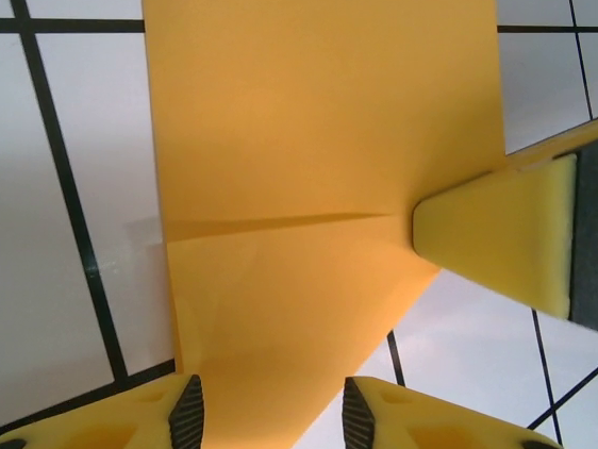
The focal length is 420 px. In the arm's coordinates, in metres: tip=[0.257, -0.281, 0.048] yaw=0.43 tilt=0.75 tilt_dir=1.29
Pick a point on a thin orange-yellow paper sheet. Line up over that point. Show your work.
Thin orange-yellow paper sheet: pixel (319, 106)
Spot straight below the gripper: (207, 364)
Error right in the picture ~ 0.038 m
Error up in the picture ~ 0.086 m
Picture right, in the arm's axes = (cos(yaw), sin(yaw)) = (cos(0.43), sin(0.43)) = (0.909, 0.417)
Picture up, in the arm's axes = (-sin(yaw), cos(yaw)) = (-0.417, 0.909)
Move = error right * picture right + error up * picture up = 0.038 * (0.909, 0.417) + 0.086 * (-0.417, 0.909) = (-0.001, 0.094) m
Target = tip + move = (0.257, -0.281) + (-0.001, 0.094) = (0.256, -0.187) m
Length of the move = sqrt((-0.001)**2 + 0.094**2) = 0.094 m
Lined up before moving (within 0.02 m)? 0.094 >= 0.02, so no
